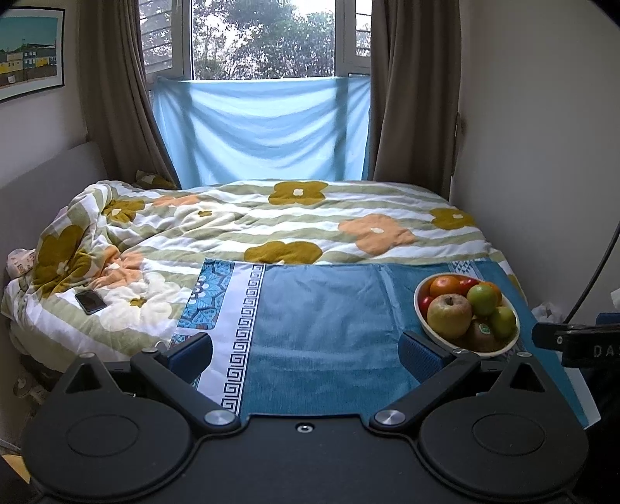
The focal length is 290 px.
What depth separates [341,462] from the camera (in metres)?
0.049

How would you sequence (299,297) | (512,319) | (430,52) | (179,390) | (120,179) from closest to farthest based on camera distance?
(179,390), (512,319), (299,297), (430,52), (120,179)

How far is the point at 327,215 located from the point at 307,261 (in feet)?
1.077

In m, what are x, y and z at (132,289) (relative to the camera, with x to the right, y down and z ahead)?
(-0.561, 0.065, 0.818)

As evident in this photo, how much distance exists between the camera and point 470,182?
133.0cm

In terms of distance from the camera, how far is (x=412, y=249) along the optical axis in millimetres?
992

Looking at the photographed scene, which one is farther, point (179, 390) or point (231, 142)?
point (231, 142)

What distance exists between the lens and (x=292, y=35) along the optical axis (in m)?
1.250

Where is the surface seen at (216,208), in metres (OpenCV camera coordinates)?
(-0.391, -0.270, 1.220)

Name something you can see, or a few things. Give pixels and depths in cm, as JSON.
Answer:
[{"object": "apple", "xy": [449, 316], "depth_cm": 38.0}, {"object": "bowl", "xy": [424, 323], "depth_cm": 40.3}, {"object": "phone", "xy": [90, 301], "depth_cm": 73.9}, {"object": "flowered duvet", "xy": [310, 225], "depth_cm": 110.9}]

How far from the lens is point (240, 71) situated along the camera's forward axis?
1359 mm

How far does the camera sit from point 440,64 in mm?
1160

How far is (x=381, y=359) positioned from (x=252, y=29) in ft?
5.784

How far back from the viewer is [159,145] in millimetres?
1498

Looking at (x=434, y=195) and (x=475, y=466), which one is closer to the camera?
(x=475, y=466)

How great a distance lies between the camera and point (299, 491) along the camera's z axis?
41mm

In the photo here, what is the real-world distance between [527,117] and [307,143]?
124.2cm

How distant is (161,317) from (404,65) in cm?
159.7
